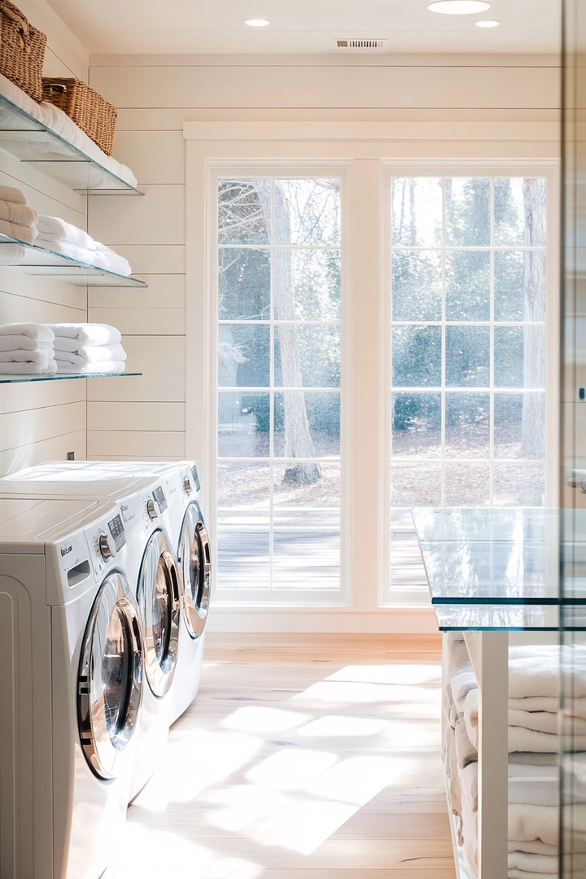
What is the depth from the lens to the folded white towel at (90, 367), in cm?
309.4
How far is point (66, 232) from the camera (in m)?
2.590
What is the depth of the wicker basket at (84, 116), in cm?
317.8
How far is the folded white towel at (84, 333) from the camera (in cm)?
293.0
